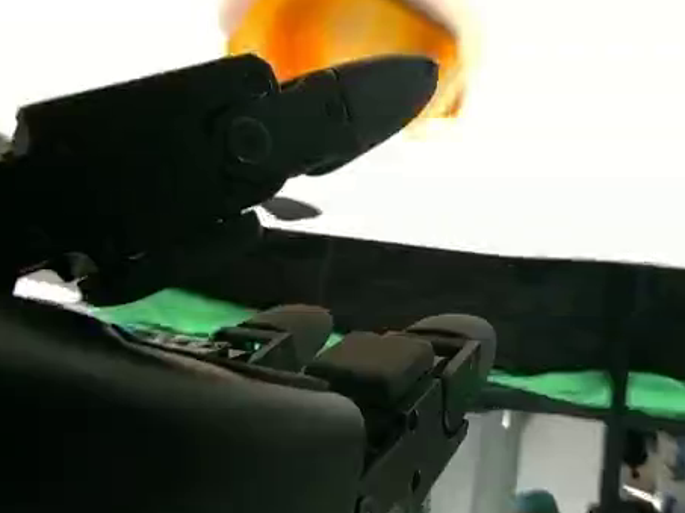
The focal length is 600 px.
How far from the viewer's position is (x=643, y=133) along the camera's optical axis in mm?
287

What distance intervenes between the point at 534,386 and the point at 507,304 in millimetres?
136

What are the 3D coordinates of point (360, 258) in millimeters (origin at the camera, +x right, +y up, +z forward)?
(28, -3, 886)

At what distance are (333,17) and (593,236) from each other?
1.055 feet

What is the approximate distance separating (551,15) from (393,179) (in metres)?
0.200

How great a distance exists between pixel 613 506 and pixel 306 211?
1.900 feet

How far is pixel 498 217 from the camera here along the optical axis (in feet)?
1.501

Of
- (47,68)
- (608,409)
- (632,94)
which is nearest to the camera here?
(632,94)

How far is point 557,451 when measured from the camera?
4.233 ft

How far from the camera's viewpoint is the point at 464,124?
31.4cm

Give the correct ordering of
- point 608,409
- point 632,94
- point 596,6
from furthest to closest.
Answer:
point 608,409
point 632,94
point 596,6

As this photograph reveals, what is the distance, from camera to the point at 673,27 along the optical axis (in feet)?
0.687

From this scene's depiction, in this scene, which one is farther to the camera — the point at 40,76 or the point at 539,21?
the point at 40,76

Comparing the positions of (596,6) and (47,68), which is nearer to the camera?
(596,6)

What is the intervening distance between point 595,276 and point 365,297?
1.103 ft

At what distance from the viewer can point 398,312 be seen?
87.2cm

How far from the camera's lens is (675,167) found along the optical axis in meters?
0.319

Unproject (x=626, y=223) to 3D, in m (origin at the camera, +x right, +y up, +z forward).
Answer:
(0.207, 0.024, 0.419)

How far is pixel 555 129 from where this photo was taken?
0.988 feet

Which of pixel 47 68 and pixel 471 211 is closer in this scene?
pixel 47 68

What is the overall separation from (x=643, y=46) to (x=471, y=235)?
0.980 ft

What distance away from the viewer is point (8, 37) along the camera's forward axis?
0.959ft

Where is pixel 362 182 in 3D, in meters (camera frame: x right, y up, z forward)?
(0.014, 0.052, 0.422)
